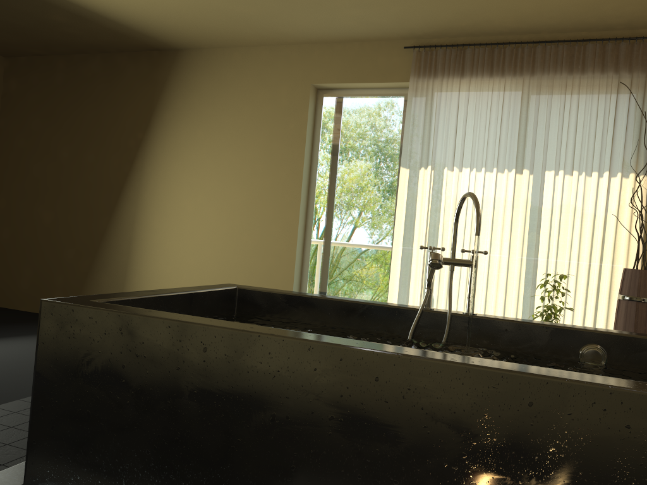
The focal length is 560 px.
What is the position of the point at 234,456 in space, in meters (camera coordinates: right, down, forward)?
(-0.22, 0.54, 1.35)

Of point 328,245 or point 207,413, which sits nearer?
point 207,413

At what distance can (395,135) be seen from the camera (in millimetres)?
4695

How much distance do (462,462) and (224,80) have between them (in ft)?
14.8

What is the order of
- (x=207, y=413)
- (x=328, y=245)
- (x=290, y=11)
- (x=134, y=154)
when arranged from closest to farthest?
(x=207, y=413), (x=290, y=11), (x=328, y=245), (x=134, y=154)

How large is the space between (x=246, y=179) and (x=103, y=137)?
1653 millimetres

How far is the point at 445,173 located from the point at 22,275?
14.5ft

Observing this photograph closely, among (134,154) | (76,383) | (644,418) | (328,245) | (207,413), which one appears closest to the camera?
(644,418)

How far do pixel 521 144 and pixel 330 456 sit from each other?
3.42 meters

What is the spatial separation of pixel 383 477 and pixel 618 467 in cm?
47

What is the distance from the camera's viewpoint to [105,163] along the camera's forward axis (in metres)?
5.51

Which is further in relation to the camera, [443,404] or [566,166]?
[566,166]

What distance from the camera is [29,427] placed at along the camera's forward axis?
157 centimetres

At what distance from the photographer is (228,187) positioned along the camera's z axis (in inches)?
198

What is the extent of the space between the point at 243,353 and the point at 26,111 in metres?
5.62

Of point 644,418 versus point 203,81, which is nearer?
point 644,418

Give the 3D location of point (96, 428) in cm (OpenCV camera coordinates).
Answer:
(-61, 52, 149)

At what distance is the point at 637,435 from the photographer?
3.49ft

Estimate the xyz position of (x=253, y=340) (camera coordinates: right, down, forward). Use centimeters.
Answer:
(-17, 26, 135)

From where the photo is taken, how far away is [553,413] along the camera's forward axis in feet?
3.66

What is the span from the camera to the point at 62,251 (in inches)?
222

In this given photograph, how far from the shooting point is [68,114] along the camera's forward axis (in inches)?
224

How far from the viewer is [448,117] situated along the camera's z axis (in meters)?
4.34
